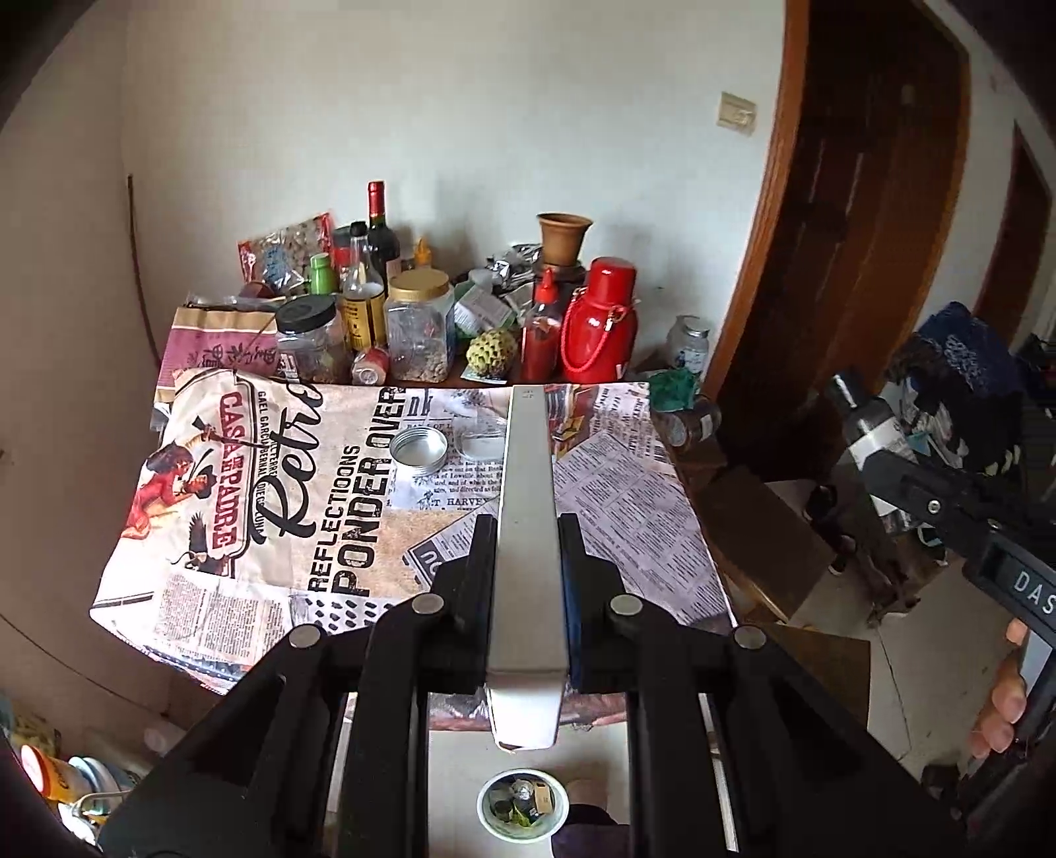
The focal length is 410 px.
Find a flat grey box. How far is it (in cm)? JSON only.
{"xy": [528, 502], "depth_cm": 12.0}
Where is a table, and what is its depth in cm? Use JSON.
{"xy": [218, 502], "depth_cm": 39.8}
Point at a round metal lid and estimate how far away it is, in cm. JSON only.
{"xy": [418, 447], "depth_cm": 50.2}
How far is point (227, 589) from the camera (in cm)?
32.1
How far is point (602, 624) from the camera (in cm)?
7.5
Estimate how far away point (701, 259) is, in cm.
81.6
